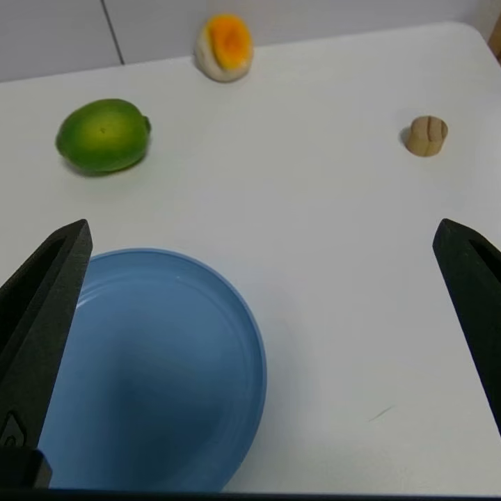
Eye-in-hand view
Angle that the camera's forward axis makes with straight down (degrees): 32
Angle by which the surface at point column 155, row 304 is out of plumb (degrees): 84
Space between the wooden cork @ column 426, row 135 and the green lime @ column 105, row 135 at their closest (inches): 9.1
